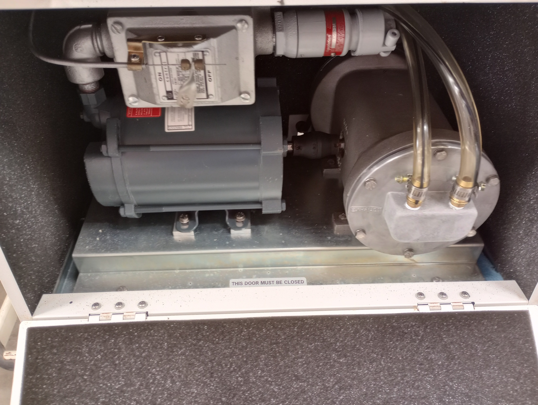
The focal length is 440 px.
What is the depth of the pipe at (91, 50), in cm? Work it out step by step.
Edge pixels: (88, 24), (88, 93)
Physical span ≈ 7.3 cm
Span in pixels = 93 - 24 = 69 px
Distance = focal length · physical span / span in pixels = 440 · 7.3 / 69 = 46.6 cm
